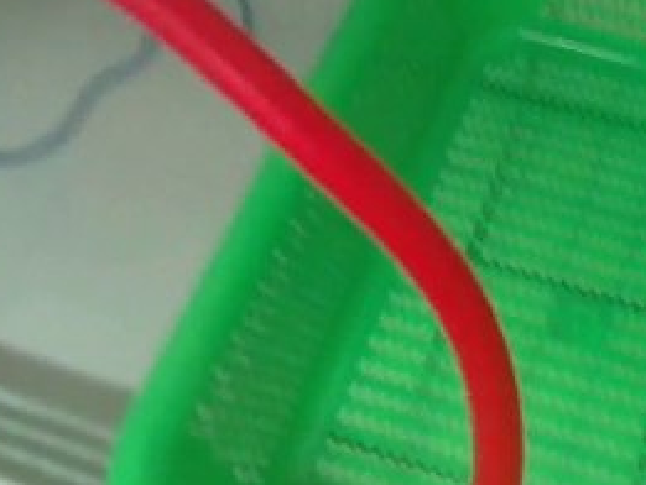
Which is further off, pixel [535, 446] or pixel [634, 16]? Pixel [634, 16].
How far is pixel [330, 320] from where the picture was taken? Roughly is fine. About 430 mm.
distance camera pixel [431, 478]
Roughly is fine. About 409 mm.
How far does the camera sit from pixel [456, 421]? Roughly is fine. About 419 mm.
Check: pixel [412, 436] nearer than 300 mm to camera? (yes/no) No.
What's the camera depth reading for pixel [8, 402]? Roughly is fine. About 446 mm.
What is the true 3D distance from pixel [431, 478] to pixel [634, 16]? Roughly is fine. About 252 mm.
